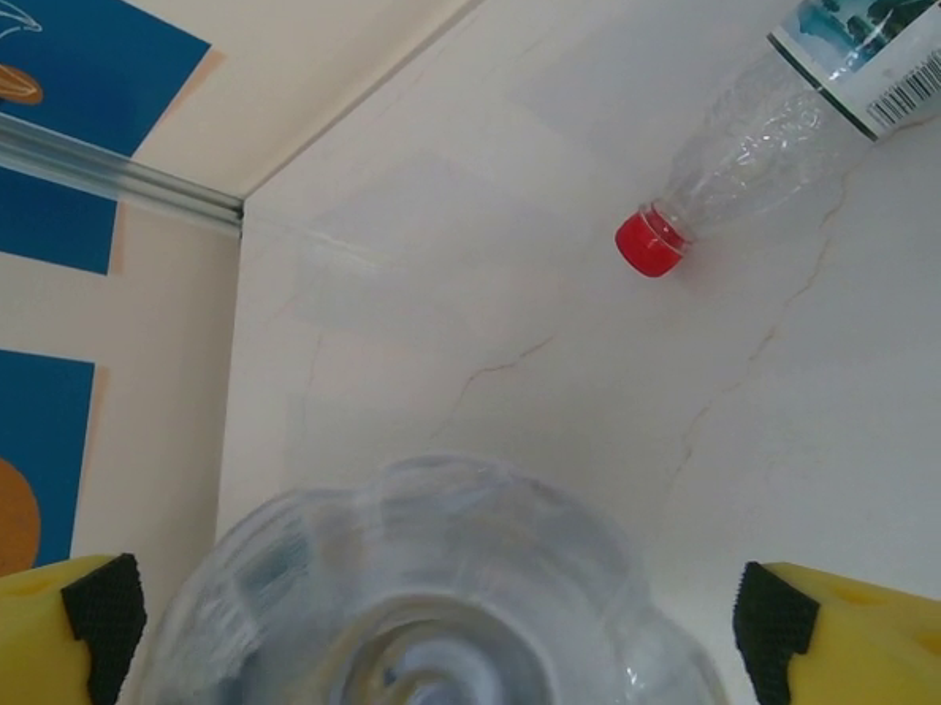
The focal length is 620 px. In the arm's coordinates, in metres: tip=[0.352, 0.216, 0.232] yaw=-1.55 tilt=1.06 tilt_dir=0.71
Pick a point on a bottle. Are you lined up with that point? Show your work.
Bottle: pixel (848, 72)
Going straight down, the gripper lands at: (877, 561)
Error right in the image ≈ 0.032 m, ignoring height (the point only appears left of the landing spot because of the viewpoint)
Error up in the image ≈ 0.163 m
Image right, in the arm's axes = (cos(yaw), sin(yaw)) = (cos(-1.55), sin(-1.55)) = (0.021, -1.000)
Image up, in the arm's axes = (-sin(yaw), cos(yaw)) = (1.000, 0.021)
Move = error right * image right + error up * image up = 0.032 * (0.021, -1.000) + 0.163 * (1.000, 0.021) = (0.164, -0.029) m
New position = tip + move = (0.352, 0.216) + (0.164, -0.029) = (0.516, 0.187) m
Distance to move = sqrt(0.164^2 + (-0.029)^2) = 0.167 m
Lined up (within 0.02 m)? 0.167 >= 0.02, so no
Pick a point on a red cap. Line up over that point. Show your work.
Red cap: pixel (650, 246)
Going straight down, the gripper lands at: (877, 561)
Error right in the image ≈ -0.058 m
Error up in the image ≈ 0.137 m
Image right, in the arm's axes = (cos(yaw), sin(yaw)) = (cos(-1.55), sin(-1.55)) = (0.021, -1.000)
Image up, in the arm's axes = (-sin(yaw), cos(yaw)) = (1.000, 0.021)
Move = error right * image right + error up * image up = -0.058 * (0.021, -1.000) + 0.137 * (1.000, 0.021) = (0.136, 0.061) m
New position = tip + move = (0.352, 0.216) + (0.136, 0.061) = (0.488, 0.277) m
Distance to move = sqrt(0.136^2 + 0.061^2) = 0.149 m
Lined up before moving (within 0.02 m)? 0.149 >= 0.02, so no
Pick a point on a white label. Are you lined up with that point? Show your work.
White label: pixel (865, 41)
Going straight down, the gripper lands at: (877, 561)
Error right in the image ≈ 0.040 m
Error up in the image ≈ 0.169 m
Image right, in the arm's axes = (cos(yaw), sin(yaw)) = (cos(-1.55), sin(-1.55)) = (0.021, -1.000)
Image up, in the arm's axes = (-sin(yaw), cos(yaw)) = (1.000, 0.021)
Move = error right * image right + error up * image up = 0.040 * (0.021, -1.000) + 0.169 * (1.000, 0.021) = (0.170, -0.036) m
New position = tip + move = (0.352, 0.216) + (0.170, -0.036) = (0.522, 0.180) m
Distance to move = sqrt(0.170^2 + (-0.036)^2) = 0.174 m
Lined up (within 0.02 m)? 0.174 >= 0.02, so no
